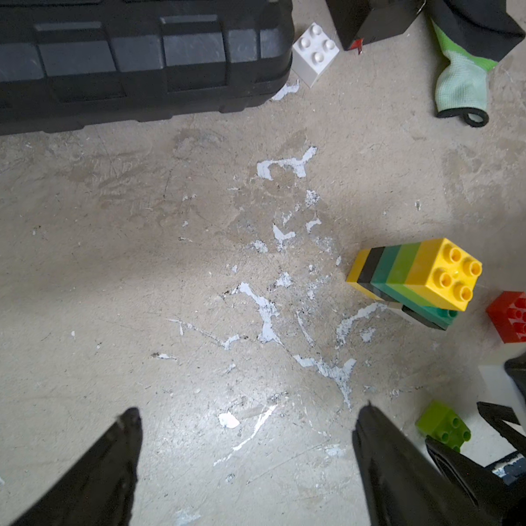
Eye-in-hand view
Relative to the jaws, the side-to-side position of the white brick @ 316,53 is 5.2 cm right.
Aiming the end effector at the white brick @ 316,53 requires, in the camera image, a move up.
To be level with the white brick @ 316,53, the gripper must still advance 23.6 cm.
